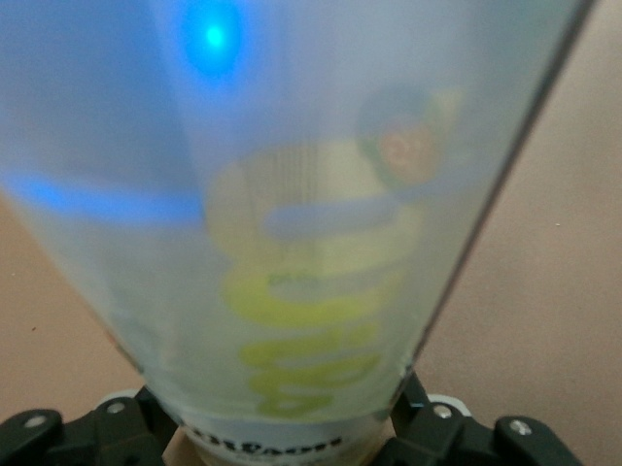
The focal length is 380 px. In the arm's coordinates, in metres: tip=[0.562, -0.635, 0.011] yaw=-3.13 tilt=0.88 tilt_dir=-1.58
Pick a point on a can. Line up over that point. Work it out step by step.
Can: pixel (292, 224)
Spot straight below the gripper: (290, 379)
Error right in the image ≈ 0.001 m
Error up in the image ≈ 0.046 m
Image right, in the arm's axes = (cos(yaw), sin(yaw)) = (cos(-3.13), sin(-3.13)) = (-1.000, -0.012)
Image up, in the arm's axes = (-sin(yaw), cos(yaw)) = (0.012, -1.000)
Move = error right × image right + error up × image up = 0.001 × (-1.000, -0.012) + 0.046 × (0.012, -1.000) = (0.000, -0.046) m
Target = tip + move = (0.562, -0.635) + (0.000, -0.046) = (0.562, -0.681) m
Distance to move = √(0.000² + (-0.046)²) = 0.046 m
Lined up before the move (within 0.02 m)? 0.046 ≥ 0.02, so no
